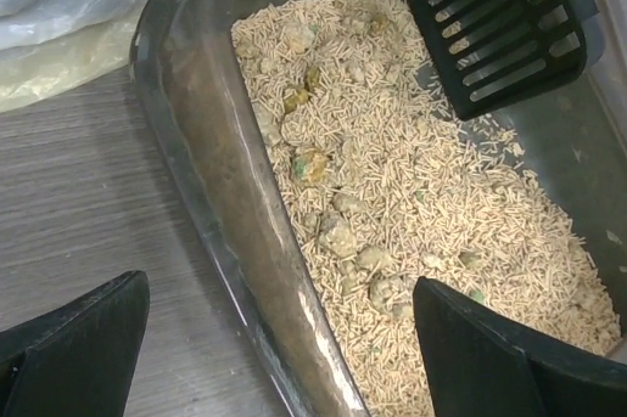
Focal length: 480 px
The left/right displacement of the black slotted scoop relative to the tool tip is 12.4 centimeters to the right.
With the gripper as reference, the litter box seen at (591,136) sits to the right.
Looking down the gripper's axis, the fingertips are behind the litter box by 15.9 centimeters.
